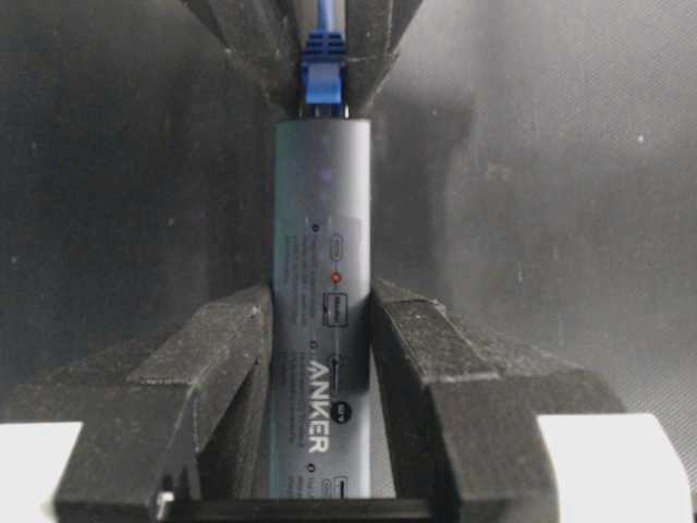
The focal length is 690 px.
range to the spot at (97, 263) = 0.151 metres
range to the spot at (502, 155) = 0.160 metres
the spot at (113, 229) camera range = 0.152 metres
